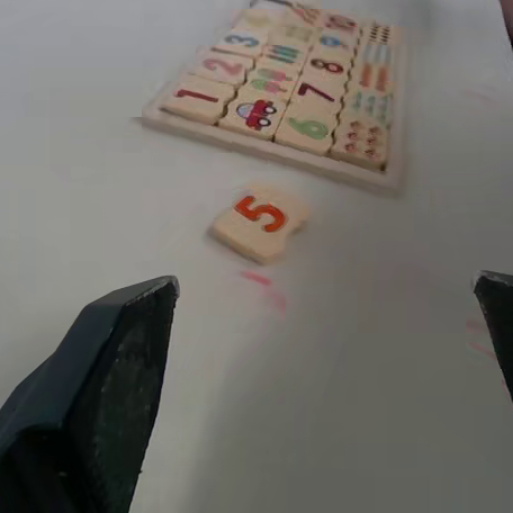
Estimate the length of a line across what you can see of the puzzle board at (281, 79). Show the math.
True span ≈ 12.4 cm
Endpoints: (198, 56), (404, 114)
Apparent span = √((404 - 198)² + (114 - 56)²) = 214 px
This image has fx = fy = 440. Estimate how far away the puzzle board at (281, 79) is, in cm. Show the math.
Depth = focal length × true span / apparent span = 440 × 12.4 / 214 = 25.5 cm
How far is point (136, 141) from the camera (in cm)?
20.1
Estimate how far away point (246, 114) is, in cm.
22.5
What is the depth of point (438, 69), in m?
0.317
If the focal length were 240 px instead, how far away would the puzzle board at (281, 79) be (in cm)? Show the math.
Depth = focal length × true span / apparent span = 240 × 12.4 / 214 = 13.9 cm
